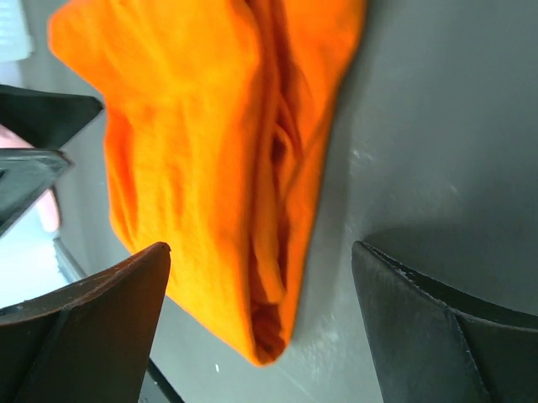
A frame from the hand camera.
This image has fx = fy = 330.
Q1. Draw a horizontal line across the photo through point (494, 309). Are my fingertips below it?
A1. No.

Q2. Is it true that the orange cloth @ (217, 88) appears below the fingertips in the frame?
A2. No.

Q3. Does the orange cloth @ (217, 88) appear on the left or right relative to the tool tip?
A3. Left.

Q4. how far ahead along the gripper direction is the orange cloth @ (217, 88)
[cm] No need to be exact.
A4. 5 cm.

